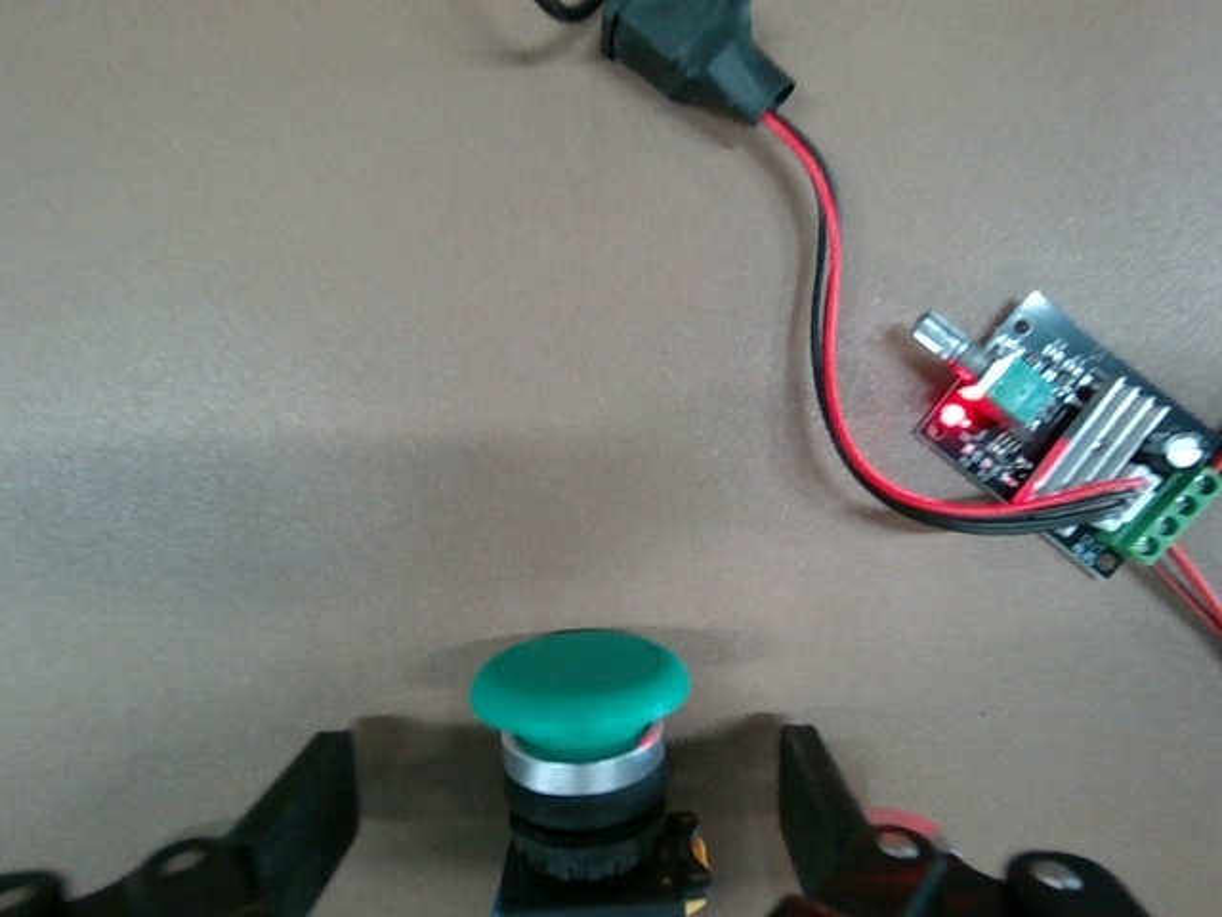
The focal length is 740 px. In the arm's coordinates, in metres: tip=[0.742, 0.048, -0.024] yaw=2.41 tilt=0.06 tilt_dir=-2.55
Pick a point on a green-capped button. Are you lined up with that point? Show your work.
Green-capped button: pixel (579, 696)
Spot straight below the gripper: (570, 746)
Error right in the image ≈ 0.004 m
Error up in the image ≈ 0.025 m
Image right, in the arm's axes = (cos(yaw), sin(yaw)) = (cos(2.41), sin(2.41)) = (-0.744, 0.668)
Image up, in the arm's axes = (-sin(yaw), cos(yaw)) = (-0.668, -0.744)
Move = error right * image right + error up * image up = 0.004 * (-0.744, 0.668) + 0.025 * (-0.668, -0.744) = (-0.020, -0.016) m
New position = tip + move = (0.742, 0.048) + (-0.020, -0.016) = (0.722, 0.032) m
Distance to move = sqrt((-0.020)^2 + (-0.016)^2) = 0.026 m
Lined up (within 0.02 m)? 0.026 >= 0.02, so no
